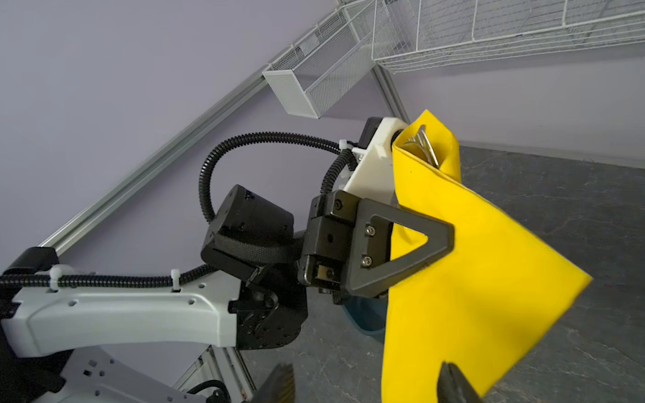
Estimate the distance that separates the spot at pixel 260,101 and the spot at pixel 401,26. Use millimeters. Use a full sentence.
The spot at pixel 401,26 lies at a distance from the spot at pixel 260,101 of about 351 mm.
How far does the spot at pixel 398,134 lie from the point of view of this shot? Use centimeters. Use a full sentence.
The spot at pixel 398,134 appears at a camera distance of 24.6 cm.
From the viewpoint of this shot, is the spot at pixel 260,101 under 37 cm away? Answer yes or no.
No.
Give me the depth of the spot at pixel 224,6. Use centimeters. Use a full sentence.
Seen from the camera, the spot at pixel 224,6 lies at a depth of 66.2 cm.
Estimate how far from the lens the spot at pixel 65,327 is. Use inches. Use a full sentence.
Seen from the camera, the spot at pixel 65,327 lies at a depth of 11.8 in.
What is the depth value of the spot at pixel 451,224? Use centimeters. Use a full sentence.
From the lens, the spot at pixel 451,224 is about 17.7 cm away.
